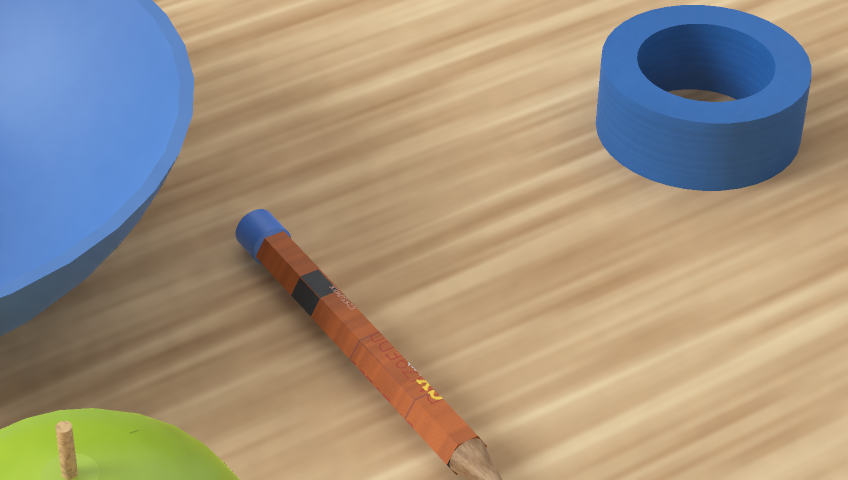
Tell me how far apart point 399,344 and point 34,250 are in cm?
8.2

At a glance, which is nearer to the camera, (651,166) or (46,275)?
(46,275)

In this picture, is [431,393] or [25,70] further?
[25,70]

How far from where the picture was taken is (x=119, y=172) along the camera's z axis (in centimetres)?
44.2

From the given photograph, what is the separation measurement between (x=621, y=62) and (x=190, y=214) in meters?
0.105

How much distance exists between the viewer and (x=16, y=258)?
0.441 m

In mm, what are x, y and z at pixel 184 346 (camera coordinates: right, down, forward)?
(-50, 22, 427)

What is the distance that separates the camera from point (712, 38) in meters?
0.492

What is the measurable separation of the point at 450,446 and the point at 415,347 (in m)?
0.038

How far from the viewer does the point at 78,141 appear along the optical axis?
459 millimetres

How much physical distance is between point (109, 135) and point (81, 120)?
0.012 metres

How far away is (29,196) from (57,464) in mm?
148

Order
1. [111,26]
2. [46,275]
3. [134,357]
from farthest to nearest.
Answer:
[111,26] > [134,357] > [46,275]

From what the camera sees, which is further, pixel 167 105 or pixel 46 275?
pixel 167 105

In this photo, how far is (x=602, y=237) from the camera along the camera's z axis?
457 mm

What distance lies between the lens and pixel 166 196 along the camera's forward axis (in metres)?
0.465

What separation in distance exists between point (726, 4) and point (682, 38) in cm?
4.5

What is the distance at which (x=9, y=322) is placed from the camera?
0.390 meters

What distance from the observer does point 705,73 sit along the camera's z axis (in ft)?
1.634

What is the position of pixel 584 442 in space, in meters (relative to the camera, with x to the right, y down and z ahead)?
(0.032, 0.040, 0.407)

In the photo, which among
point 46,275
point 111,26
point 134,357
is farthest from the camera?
point 111,26

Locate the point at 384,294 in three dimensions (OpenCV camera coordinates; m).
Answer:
(-0.008, 0.012, 0.440)

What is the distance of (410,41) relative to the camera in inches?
20.29
